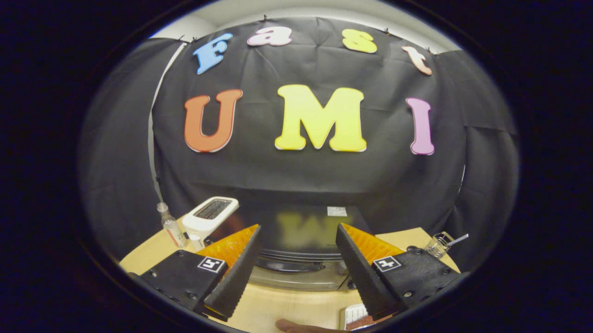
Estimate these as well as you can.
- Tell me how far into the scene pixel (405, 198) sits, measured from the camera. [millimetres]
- 541 millimetres.
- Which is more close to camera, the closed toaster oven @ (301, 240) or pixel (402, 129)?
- The closed toaster oven @ (301, 240).
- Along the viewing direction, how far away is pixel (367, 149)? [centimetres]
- 51.4 centimetres.
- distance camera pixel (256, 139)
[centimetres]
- 52.6 centimetres.
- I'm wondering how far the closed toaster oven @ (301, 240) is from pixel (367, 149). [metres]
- 0.435 metres.
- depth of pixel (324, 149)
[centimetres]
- 52.4 centimetres.
